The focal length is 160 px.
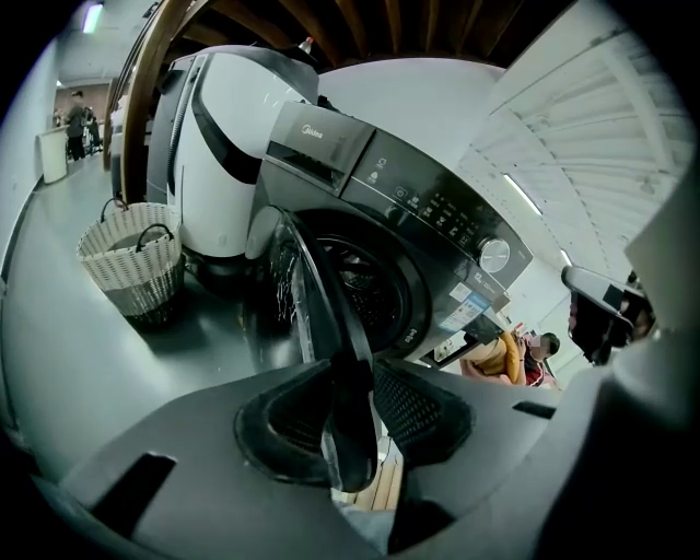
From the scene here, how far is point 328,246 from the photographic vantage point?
1.111ft

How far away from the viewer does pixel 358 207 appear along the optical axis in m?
0.275

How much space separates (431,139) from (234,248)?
0.776 m

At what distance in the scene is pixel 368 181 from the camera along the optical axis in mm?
250

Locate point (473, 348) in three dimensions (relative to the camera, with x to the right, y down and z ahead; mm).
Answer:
(809, 461, 909)

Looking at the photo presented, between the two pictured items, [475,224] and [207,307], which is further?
[207,307]

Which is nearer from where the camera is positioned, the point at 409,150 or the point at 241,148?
the point at 409,150

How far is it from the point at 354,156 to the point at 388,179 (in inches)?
2.65

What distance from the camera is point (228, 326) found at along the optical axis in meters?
0.664

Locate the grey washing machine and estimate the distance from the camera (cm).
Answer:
(438, 207), 24.0 cm

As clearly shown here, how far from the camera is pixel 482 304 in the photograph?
30.4cm

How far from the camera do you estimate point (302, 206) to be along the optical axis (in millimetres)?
302

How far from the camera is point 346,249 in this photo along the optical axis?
334 millimetres

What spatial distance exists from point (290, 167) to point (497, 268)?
43.2cm

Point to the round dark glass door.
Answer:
(331, 317)

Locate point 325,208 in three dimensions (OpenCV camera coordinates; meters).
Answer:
(-0.049, -0.133, 0.293)

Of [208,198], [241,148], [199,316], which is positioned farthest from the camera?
[199,316]

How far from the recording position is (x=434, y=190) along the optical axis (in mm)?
230

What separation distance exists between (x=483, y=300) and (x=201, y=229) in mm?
938
